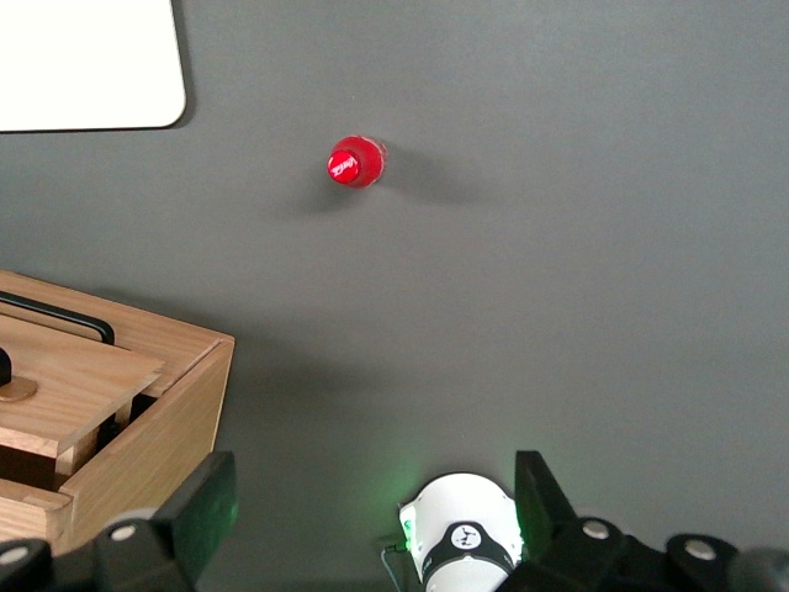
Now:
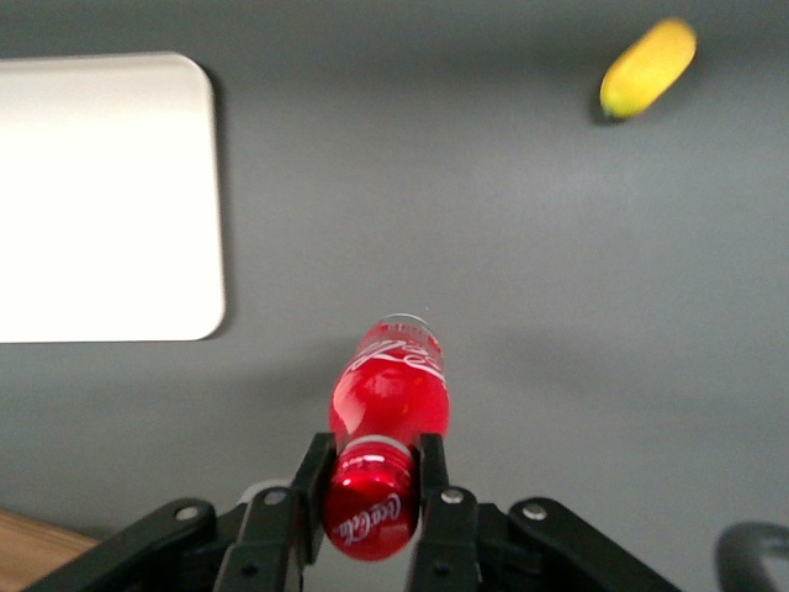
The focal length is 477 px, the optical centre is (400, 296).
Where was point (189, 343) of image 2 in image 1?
[157, 130]
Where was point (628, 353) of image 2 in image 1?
[518, 134]
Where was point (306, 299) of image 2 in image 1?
[253, 89]
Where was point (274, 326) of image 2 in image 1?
[228, 114]
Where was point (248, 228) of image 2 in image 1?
[199, 26]
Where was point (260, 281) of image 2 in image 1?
[214, 75]
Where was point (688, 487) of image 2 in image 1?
[563, 246]
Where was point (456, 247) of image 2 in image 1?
[376, 40]
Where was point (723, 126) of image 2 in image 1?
out of view
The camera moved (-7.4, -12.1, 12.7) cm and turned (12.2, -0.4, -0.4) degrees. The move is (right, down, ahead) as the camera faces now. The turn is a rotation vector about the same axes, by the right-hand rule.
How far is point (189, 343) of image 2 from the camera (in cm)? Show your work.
Same point in image 1: (157, 130)
Lens distortion: small
Corrected for the turn = (157, 130) rotated by (-12.2, 0.4, 0.4) degrees = (174, 236)
Disparity in y = 236 - 343 = -107 px
Pixels from centre = 236 - 296 = -60 px
Depth = (focal length · move down - pixels from centre · move ahead) / disparity = (477 · (-12.1) - (-60) · 12.7) / (-107) = (-5771.7 - (-762)) / (-107) = -5009.7 / (-107) = 46.8 cm
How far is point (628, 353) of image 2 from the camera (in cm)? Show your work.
Same point in image 1: (518, 134)
Lens distortion: small
Corrected for the turn = (518, 134) rotated by (-12.2, 0.4, 0.4) degrees = (517, 242)
Disparity in x = 517 - 628 = -111 px
Pixels from centre = 517 - 400 = 117 px
Depth = (focal length · move right - pixels from centre · move ahead) / disparity = (477 · (-7.4) - 117 · 12.7) / (-111) = (-3529.8 - 1485.9) / (-111) = -5015.7 / (-111) = 45.2 cm
